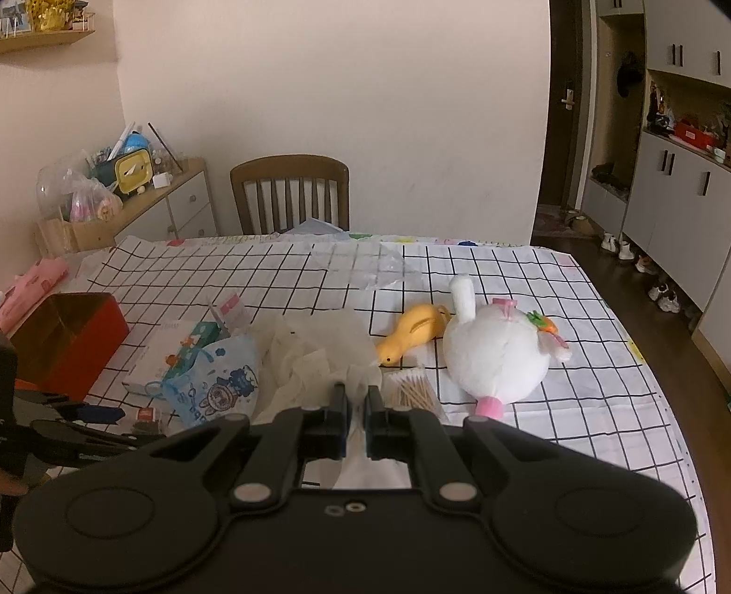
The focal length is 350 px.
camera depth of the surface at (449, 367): 32.4 centimeters
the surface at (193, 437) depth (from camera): 7.3 centimeters
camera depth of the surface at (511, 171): 117.5 centimeters
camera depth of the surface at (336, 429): 9.1 centimeters
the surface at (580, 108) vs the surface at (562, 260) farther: the surface at (580, 108)
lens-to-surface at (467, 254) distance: 55.9 centimeters
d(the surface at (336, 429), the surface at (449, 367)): 25.1 centimeters
